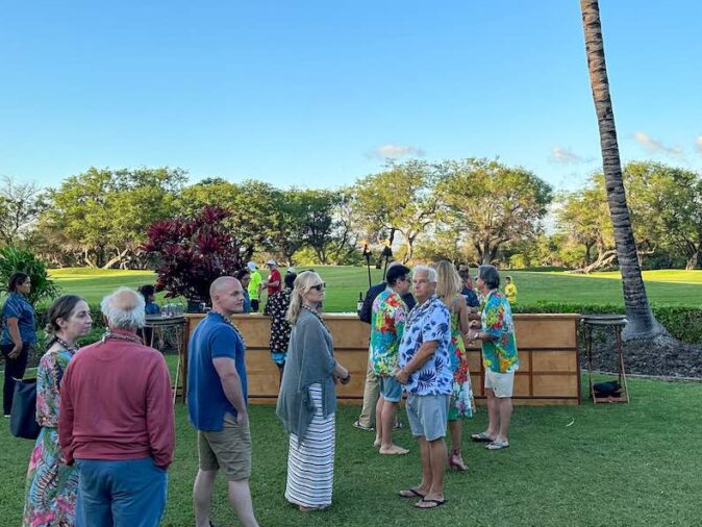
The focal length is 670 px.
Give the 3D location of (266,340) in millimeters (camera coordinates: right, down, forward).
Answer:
(-1139, 1034, 9495)

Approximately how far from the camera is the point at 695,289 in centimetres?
2558

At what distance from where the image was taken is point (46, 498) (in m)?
4.42

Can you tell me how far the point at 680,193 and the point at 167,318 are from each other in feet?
164

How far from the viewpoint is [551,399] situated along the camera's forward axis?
884 cm

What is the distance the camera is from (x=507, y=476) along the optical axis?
19.7 ft

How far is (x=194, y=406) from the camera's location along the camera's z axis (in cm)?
451

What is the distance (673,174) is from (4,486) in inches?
2190

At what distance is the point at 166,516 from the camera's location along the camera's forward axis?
5421 mm

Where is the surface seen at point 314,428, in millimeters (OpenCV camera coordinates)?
(-270, 1266, 5358)

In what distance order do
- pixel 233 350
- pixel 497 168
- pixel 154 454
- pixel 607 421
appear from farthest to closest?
1. pixel 497 168
2. pixel 607 421
3. pixel 233 350
4. pixel 154 454

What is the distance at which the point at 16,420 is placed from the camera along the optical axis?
432cm

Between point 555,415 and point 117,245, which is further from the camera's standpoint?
point 117,245

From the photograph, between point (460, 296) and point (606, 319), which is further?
point (606, 319)

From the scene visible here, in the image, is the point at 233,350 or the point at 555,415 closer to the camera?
the point at 233,350

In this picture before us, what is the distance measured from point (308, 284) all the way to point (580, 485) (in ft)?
9.33

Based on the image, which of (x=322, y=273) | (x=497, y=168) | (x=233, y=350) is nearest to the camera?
(x=233, y=350)

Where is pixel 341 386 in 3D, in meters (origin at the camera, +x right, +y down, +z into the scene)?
(-0.11, 1.66, 9.34)

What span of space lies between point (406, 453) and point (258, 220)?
55.9 meters

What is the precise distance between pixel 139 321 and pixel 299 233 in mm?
61352

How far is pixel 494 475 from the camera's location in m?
6.05

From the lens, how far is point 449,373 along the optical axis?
5273 mm

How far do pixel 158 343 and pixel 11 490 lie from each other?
26.7ft
